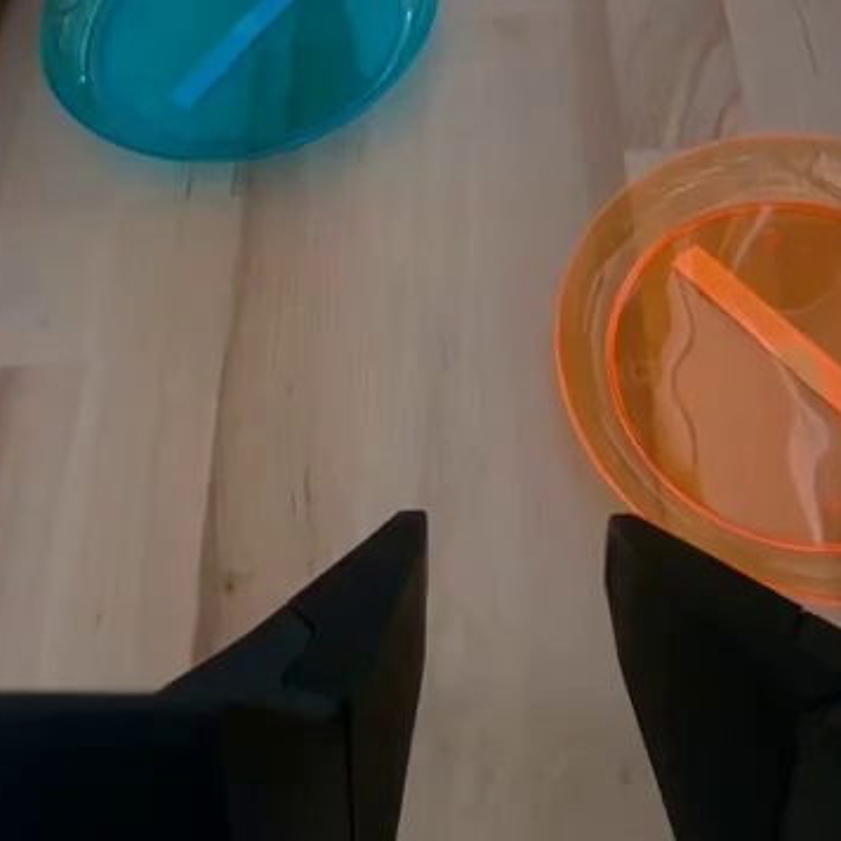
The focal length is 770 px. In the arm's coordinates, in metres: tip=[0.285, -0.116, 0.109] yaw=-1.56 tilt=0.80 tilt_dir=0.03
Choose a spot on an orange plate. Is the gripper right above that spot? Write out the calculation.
Orange plate: pixel (823, 349)
Going straight down, the gripper lands at: (511, 671)
Offset right in the image ≈ 0.102 m
Offset up in the image ≈ 0.096 m
Image right, in the arm's axes = (cos(yaw), sin(yaw)) = (cos(-1.56), sin(-1.56)) = (0.011, -1.000)
Image up, in the arm's axes = (-sin(yaw), cos(yaw)) = (1.000, 0.011)
Move = offset right · image right + offset up · image up = 0.102 · (0.011, -1.000) + 0.096 · (1.000, 0.011) = (0.097, -0.101) m
Target = tip + move = (0.285, -0.116) + (0.097, -0.101) = (0.382, -0.217) m
Distance to move = √(0.097² + (-0.101)²) = 0.140 m
Lined up (within 0.02 m)? 0.140 ≥ 0.02, so no
